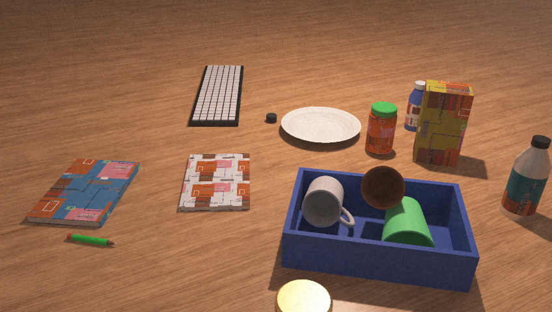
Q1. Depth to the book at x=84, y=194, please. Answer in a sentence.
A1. The estimated depth of the book at x=84, y=194 from the camera is 92 centimetres.

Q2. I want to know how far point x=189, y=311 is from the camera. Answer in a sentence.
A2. Judging by eye, point x=189, y=311 is 69 centimetres from the camera.

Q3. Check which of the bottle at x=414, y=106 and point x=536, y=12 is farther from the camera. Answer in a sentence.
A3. Out of the bottle at x=414, y=106 and point x=536, y=12, the one further from the camera is point x=536, y=12.

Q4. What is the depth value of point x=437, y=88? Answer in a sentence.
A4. The distance between the camera and point x=437, y=88 comes out to 99 centimetres.

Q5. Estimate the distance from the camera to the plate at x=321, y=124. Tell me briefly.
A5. The depth of the plate at x=321, y=124 is 122 centimetres.

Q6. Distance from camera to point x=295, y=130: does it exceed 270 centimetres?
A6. No.

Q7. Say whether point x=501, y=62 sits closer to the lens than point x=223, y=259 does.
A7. No.

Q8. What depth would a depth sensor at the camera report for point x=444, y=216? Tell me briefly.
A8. The scene depth at point x=444, y=216 is 89 centimetres.

